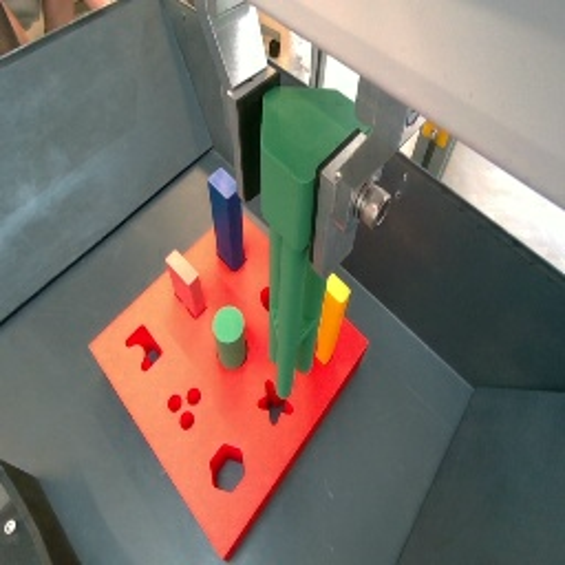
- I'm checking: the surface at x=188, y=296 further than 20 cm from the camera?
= yes
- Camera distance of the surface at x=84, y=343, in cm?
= 44.4
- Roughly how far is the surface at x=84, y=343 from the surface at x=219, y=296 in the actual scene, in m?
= 0.186
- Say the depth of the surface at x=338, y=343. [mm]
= 401
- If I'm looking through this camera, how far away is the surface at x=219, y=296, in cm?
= 42.2
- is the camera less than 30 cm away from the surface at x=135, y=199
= no
